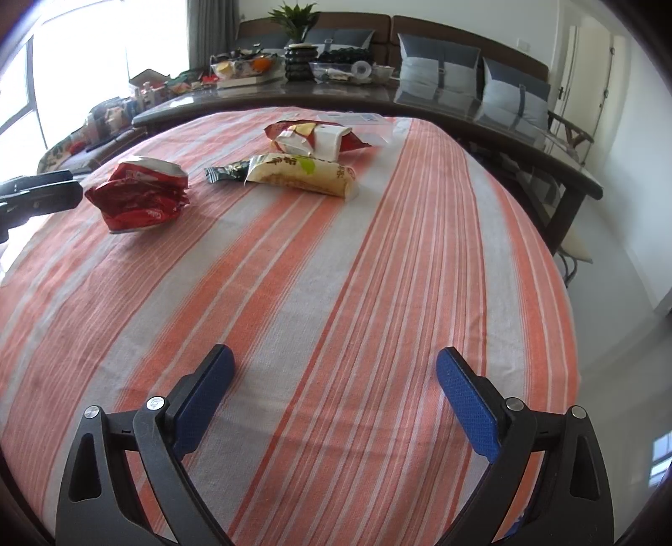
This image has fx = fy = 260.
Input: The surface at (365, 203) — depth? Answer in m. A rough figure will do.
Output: about 0.20 meters
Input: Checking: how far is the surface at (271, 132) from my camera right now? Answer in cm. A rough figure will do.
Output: about 26 centimeters
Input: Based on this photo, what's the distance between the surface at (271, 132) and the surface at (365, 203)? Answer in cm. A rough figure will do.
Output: about 16 centimeters
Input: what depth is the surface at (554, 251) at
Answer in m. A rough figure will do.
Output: about 0.50 meters
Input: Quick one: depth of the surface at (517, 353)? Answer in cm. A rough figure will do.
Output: about 11 centimeters
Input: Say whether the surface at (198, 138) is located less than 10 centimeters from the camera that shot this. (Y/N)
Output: N
